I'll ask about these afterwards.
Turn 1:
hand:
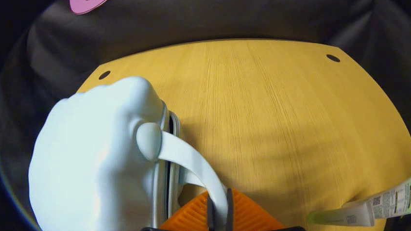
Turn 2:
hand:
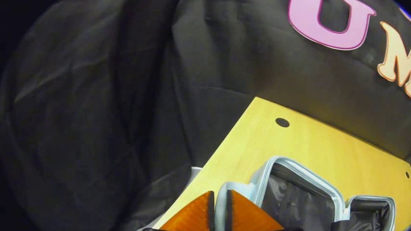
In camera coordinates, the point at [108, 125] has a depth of 41.3 cm.
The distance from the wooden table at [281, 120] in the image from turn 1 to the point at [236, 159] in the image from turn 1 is 11.4 cm.
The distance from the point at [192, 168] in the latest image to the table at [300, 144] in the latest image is 70.6 cm.
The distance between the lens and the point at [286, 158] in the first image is 20.2 cm.
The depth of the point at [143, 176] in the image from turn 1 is 12.7 cm.
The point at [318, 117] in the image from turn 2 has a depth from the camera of 50.5 cm.
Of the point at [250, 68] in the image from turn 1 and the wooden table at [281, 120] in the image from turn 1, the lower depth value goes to the wooden table at [281, 120] in the image from turn 1.
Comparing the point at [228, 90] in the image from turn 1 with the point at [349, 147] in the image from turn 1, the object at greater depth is the point at [228, 90] in the image from turn 1.
